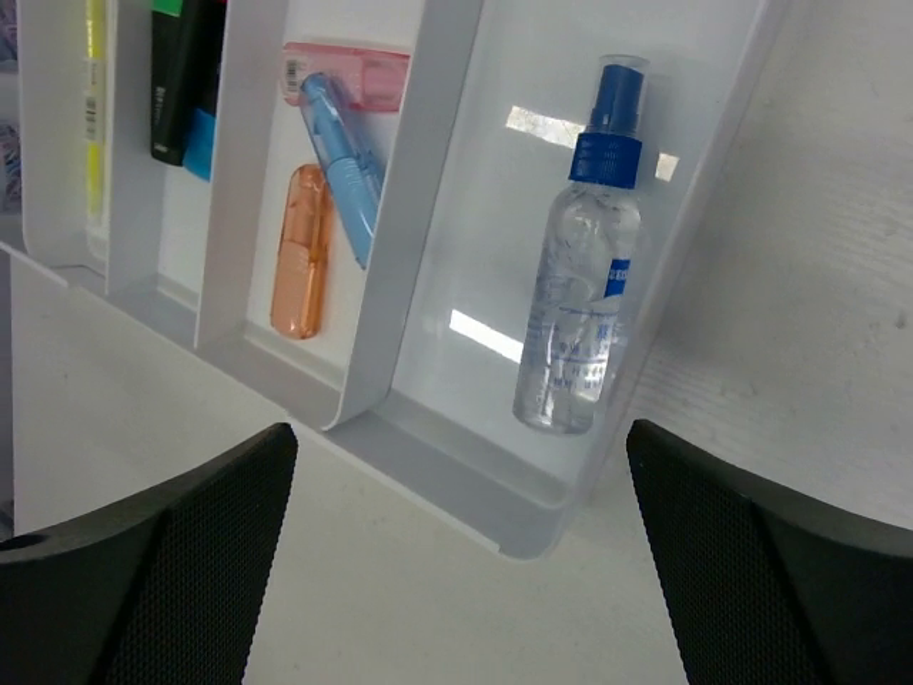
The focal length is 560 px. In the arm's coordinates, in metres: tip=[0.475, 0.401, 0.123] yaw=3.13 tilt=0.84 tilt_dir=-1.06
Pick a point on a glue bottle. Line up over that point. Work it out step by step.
Glue bottle: pixel (578, 336)
Going straight down, the gripper lands at: (559, 368)
Gap right in the picture ≈ 0.009 m
Gap up in the picture ≈ 0.013 m
Picture right, in the arm's axes = (cos(yaw), sin(yaw)) = (cos(3.13), sin(3.13)) = (-1.000, 0.012)
Picture up, in the arm's axes = (-sin(yaw), cos(yaw)) = (-0.012, -1.000)
Move = gap right · picture right + gap up · picture up = 0.009 · (-1.000, 0.012) + 0.013 · (-0.012, -1.000) = (-0.009, -0.013) m
New position = tip + move = (0.475, 0.401) + (-0.009, -0.013) = (0.466, 0.388) m
Distance to move = √((-0.009)² + (-0.013)²) = 0.016 m
Already lined up (within 0.02 m)? 0.016 < 0.02, so yes
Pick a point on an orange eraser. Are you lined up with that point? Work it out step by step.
Orange eraser: pixel (303, 250)
Going straight down, the gripper lands at: (559, 368)
Gap right in the picture ≈ -0.134 m
Gap up in the picture ≈ 0.043 m
Picture right, in the arm's axes = (cos(yaw), sin(yaw)) = (cos(3.13), sin(3.13)) = (-1.000, 0.012)
Picture up, in the arm's axes = (-sin(yaw), cos(yaw)) = (-0.012, -1.000)
Move = gap right · picture right + gap up · picture up = -0.134 · (-1.000, 0.012) + 0.043 · (-0.012, -1.000) = (0.133, -0.045) m
New position = tip + move = (0.475, 0.401) + (0.133, -0.045) = (0.608, 0.356) m
Distance to move = √(0.133² + (-0.045)²) = 0.140 m
Lined up (within 0.02 m)? 0.140 ≥ 0.02, so no
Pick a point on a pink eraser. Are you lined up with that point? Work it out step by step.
Pink eraser: pixel (350, 74)
Going straight down, the gripper lands at: (559, 368)
Gap right in the picture ≈ -0.096 m
Gap up in the picture ≈ 0.118 m
Picture right, in the arm's axes = (cos(yaw), sin(yaw)) = (cos(3.13), sin(3.13)) = (-1.000, 0.012)
Picture up, in the arm's axes = (-sin(yaw), cos(yaw)) = (-0.012, -1.000)
Move = gap right · picture right + gap up · picture up = -0.096 · (-1.000, 0.012) + 0.118 · (-0.012, -1.000) = (0.095, -0.119) m
New position = tip + move = (0.475, 0.401) + (0.095, -0.119) = (0.570, 0.282) m
Distance to move = √(0.095² + (-0.119)²) = 0.152 m
Lined up (within 0.02 m)? 0.152 ≥ 0.02, so no
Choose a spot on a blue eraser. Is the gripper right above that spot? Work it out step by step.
Blue eraser: pixel (344, 171)
Going straight down, the gripper lands at: (559, 368)
Gap right in the picture ≈ -0.097 m
Gap up in the picture ≈ 0.077 m
Picture right, in the arm's axes = (cos(yaw), sin(yaw)) = (cos(3.13), sin(3.13)) = (-1.000, 0.012)
Picture up, in the arm's axes = (-sin(yaw), cos(yaw)) = (-0.012, -1.000)
Move = gap right · picture right + gap up · picture up = -0.097 · (-1.000, 0.012) + 0.077 · (-0.012, -1.000) = (0.096, -0.078) m
New position = tip + move = (0.475, 0.401) + (0.096, -0.078) = (0.571, 0.323) m
Distance to move = √(0.096² + (-0.078)²) = 0.124 m
Lined up (within 0.02 m)? 0.124 ≥ 0.02, so no
